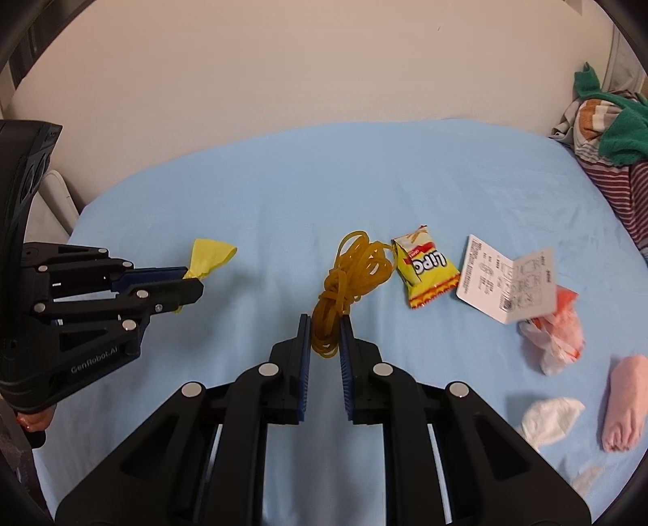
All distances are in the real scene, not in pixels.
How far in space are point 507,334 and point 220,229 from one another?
1.192 ft

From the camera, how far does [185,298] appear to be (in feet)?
0.46

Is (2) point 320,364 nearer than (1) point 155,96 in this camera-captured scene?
Yes

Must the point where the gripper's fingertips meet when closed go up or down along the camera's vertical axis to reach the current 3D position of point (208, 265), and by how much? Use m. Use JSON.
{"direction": "up", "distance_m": 0.033}

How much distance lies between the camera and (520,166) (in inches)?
13.86

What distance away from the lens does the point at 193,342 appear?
0.23 metres

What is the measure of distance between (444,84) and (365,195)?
0.37 m

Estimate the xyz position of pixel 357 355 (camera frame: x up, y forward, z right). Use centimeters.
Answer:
(-3.3, 8.2, 1.2)

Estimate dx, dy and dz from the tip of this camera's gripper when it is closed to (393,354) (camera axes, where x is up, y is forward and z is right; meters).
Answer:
(-0.048, 0.077, 0.062)

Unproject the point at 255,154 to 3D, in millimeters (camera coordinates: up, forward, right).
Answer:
(190, 408, -121)

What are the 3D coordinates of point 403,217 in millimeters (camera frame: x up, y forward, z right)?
(53, 294, 99)

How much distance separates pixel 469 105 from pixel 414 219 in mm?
416

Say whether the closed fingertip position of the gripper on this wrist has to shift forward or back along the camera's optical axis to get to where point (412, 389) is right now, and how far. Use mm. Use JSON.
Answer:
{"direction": "back", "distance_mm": 67}

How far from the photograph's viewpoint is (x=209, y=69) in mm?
331

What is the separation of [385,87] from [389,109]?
5.3 cm

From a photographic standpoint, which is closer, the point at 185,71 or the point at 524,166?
the point at 185,71

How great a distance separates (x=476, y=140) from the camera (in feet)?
1.32

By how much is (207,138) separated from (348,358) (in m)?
0.54

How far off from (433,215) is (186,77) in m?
0.50

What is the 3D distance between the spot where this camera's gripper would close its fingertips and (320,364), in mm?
95

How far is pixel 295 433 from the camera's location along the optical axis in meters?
0.17

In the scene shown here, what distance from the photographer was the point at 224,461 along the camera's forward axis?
37mm

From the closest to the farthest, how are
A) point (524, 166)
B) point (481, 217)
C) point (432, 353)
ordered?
point (432, 353), point (481, 217), point (524, 166)

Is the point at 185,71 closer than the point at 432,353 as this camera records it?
No

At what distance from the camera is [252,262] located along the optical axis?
275 millimetres

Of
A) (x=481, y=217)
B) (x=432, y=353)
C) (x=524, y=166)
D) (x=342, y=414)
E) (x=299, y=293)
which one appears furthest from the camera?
(x=524, y=166)

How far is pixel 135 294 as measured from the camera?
10.2 centimetres
